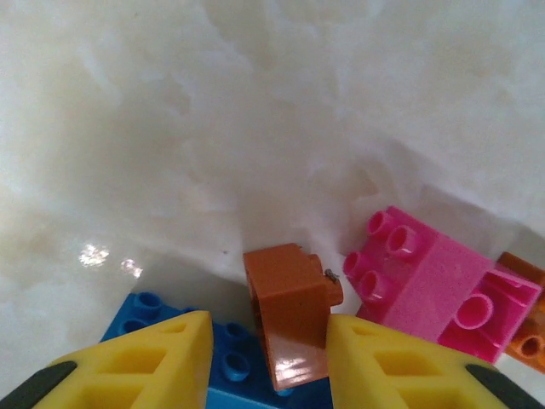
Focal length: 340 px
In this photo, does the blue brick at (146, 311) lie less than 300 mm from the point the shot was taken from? yes
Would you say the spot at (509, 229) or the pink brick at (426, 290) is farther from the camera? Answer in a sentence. That's the spot at (509, 229).
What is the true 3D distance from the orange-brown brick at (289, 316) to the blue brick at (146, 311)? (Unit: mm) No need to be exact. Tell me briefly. Roughly 50 mm in a straight line.
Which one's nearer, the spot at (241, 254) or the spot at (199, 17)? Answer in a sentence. The spot at (199, 17) is the nearer one.
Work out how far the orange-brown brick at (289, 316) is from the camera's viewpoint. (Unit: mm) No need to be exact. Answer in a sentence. It's 92 mm away.
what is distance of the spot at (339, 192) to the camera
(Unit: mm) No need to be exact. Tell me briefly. Depth: 116 mm.
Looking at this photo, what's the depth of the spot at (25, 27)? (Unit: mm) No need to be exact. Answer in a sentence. It's roughly 95 mm from the lens.
